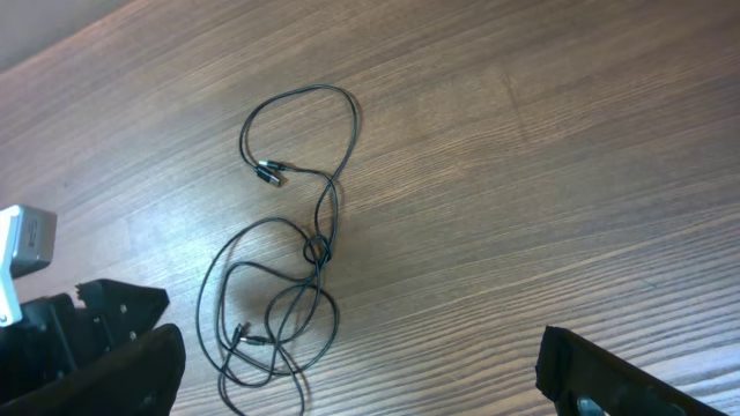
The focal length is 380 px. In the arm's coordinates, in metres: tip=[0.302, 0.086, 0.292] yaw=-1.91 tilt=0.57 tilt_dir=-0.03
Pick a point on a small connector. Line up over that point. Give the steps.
Small connector: pixel (266, 175)
Where the gripper would land: (423, 272)
Gap right in the image ≈ -0.177 m
Gap up in the image ≈ 0.109 m
Image right, in the arm's axes = (cos(yaw), sin(yaw)) = (cos(-1.91), sin(-1.91)) = (-0.333, -0.943)
Image up, in the arm's axes = (-sin(yaw), cos(yaw)) = (0.943, -0.333)
Move = gap right * image right + gap up * image up = -0.177 * (-0.333, -0.943) + 0.109 * (0.943, -0.333) = (0.162, 0.131) m
Goal = tip + move = (0.302, 0.086) + (0.162, 0.131) = (0.464, 0.217) m
Distance to move = sqrt(0.162^2 + 0.131^2) = 0.208 m
Lined up before moving (within 0.02 m)? 0.208 >= 0.02, so no
